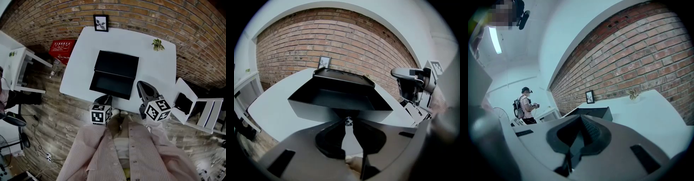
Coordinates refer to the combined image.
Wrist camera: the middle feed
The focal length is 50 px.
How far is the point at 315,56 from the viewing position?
430 millimetres

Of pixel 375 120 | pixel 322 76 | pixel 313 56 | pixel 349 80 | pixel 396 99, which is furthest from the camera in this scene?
pixel 396 99

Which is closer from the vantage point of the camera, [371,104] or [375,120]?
[375,120]

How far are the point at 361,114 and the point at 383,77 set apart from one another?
74.7cm

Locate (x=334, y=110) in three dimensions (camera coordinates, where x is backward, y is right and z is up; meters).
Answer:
(-0.103, -0.028, -0.041)

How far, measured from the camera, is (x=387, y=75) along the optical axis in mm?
638

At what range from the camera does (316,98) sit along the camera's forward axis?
0.515ft

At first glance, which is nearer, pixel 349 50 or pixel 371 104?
pixel 371 104

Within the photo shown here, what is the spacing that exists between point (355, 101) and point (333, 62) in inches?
18.84

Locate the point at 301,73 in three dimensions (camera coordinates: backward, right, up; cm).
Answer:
(-31.5, -35.7, 13.5)

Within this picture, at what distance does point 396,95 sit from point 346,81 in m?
1.29

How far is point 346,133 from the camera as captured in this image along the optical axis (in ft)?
0.33

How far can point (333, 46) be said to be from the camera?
41.4 cm

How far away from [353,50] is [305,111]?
595 mm

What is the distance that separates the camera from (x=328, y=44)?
0.40 metres

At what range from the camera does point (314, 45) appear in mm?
375

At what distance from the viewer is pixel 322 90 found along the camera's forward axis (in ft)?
0.63
